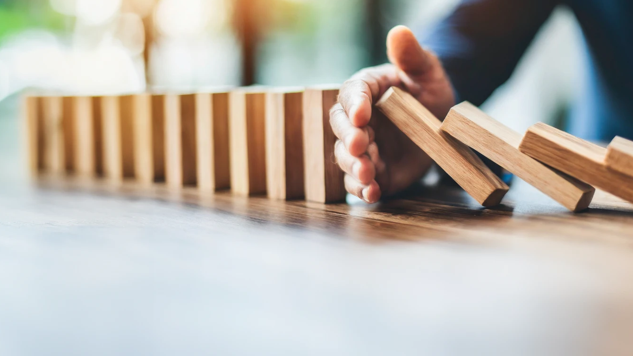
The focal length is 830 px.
<question>From the camera's point of view, how much farther is point (288, 180) than the wooden block @ (511, 157)?</question>
<answer>6.8cm</answer>
<question>I'd like the distance from the camera to point (437, 142).</question>
<answer>41.1cm</answer>
<question>Distance of point (296, 99) from camera < 33cm?</question>
<answer>No</answer>
